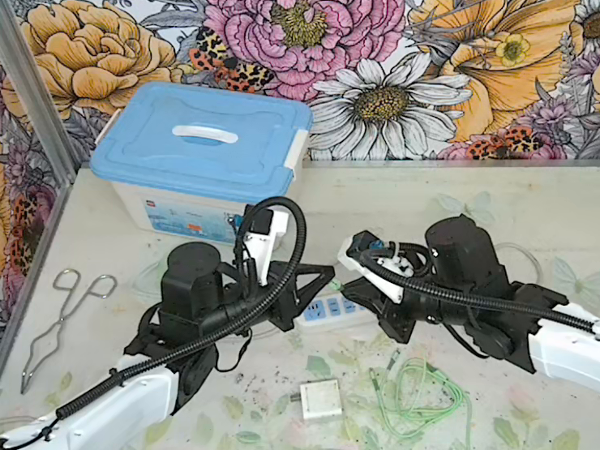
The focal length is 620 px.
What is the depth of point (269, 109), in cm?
108.3
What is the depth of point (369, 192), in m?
1.21
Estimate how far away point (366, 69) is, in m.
1.12
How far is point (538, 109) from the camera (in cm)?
118.8
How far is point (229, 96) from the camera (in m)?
1.12
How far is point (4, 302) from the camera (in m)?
1.05
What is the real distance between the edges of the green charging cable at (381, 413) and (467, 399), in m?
0.13
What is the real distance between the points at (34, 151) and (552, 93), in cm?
97.6
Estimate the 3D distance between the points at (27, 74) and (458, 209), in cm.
81.1
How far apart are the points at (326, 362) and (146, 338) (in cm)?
37.2
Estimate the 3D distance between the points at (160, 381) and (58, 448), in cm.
13.4
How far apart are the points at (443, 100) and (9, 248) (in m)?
0.82
